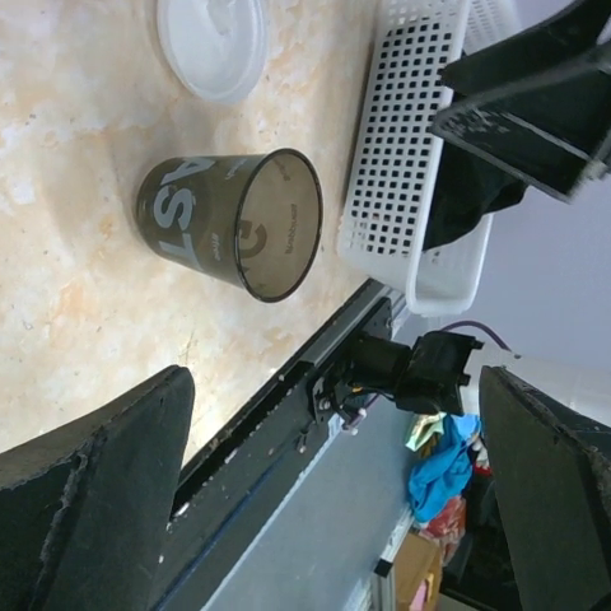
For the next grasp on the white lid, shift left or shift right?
left

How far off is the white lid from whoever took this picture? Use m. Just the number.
0.365

